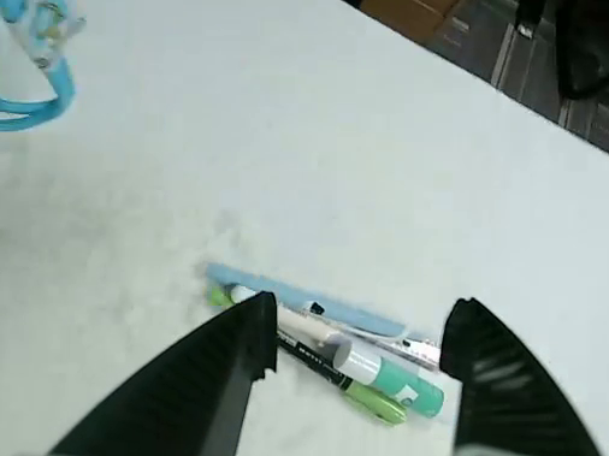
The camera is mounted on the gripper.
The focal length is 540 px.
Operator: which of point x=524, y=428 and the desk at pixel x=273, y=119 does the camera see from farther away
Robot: the desk at pixel x=273, y=119
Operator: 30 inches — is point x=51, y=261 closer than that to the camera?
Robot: yes
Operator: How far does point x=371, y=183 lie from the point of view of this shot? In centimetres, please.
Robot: 39.5 centimetres
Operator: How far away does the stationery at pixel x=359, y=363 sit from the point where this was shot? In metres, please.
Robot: 0.311 metres
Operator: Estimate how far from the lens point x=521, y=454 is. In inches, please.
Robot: 3.1 inches
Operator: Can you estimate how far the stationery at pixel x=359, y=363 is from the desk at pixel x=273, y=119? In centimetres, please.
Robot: 18.2 centimetres
